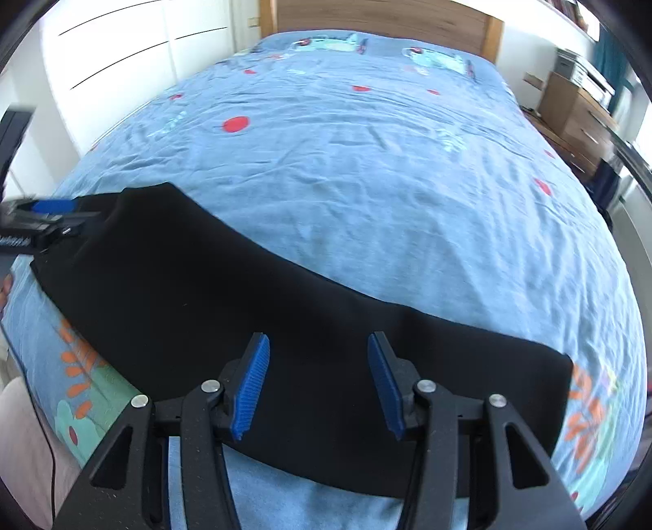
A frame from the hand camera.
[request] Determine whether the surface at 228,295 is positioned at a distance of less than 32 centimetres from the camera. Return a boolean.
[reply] true
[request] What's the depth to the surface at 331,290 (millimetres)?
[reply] Its depth is about 170 millimetres.
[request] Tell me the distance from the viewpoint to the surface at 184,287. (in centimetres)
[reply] Maybe 16.9 centimetres.
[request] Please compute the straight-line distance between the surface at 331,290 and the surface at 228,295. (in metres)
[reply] About 0.072 metres.
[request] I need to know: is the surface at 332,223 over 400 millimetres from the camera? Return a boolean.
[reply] false
